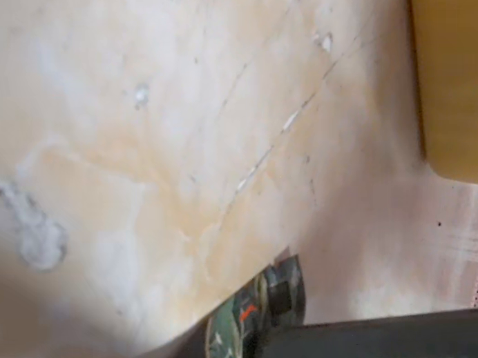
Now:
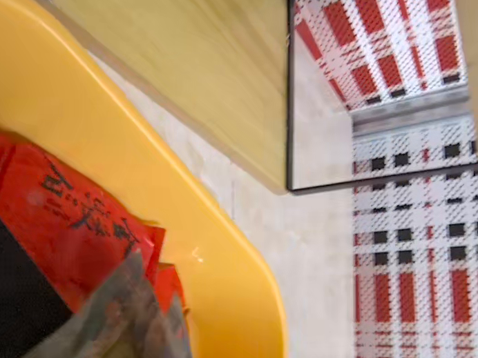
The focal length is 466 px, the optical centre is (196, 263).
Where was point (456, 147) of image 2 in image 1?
out of view
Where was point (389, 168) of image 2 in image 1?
out of view
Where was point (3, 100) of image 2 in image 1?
out of view
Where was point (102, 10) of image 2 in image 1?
out of view
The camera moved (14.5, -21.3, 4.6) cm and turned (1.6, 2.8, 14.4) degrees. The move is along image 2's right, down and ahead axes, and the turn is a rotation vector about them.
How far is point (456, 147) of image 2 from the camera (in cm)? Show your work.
In image 1: out of view, so can't triangulate
Depth ≈ 66.5 cm
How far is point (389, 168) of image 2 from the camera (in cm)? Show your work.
In image 1: out of view, so can't triangulate
Depth ≈ 71.3 cm
